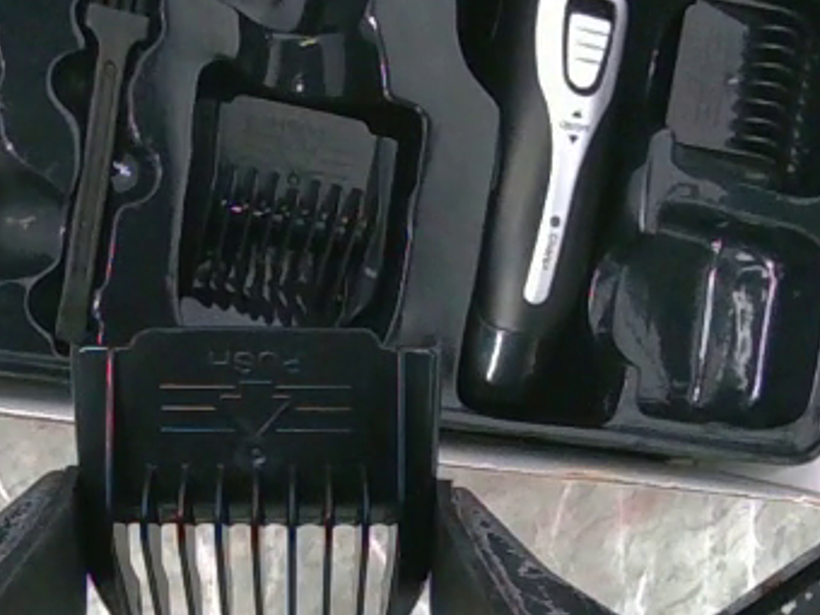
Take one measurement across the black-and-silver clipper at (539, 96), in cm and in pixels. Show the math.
True span ≈ 2.9 cm
Edge pixels: (492, 89), (609, 108)
Apparent span = √((609 - 492)² + (108 - 89)²) = 119 px
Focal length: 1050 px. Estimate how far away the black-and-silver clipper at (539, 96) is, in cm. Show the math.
Depth = focal length · true span / apparent span = 1050 · 2.9 / 119 = 25.6 cm
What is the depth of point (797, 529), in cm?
34.7
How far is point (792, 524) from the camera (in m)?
0.345
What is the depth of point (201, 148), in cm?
21.6
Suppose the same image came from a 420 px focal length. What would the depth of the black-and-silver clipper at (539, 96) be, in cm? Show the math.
Depth = focal length · true span / apparent span = 420 · 2.9 / 119 = 10.2 cm
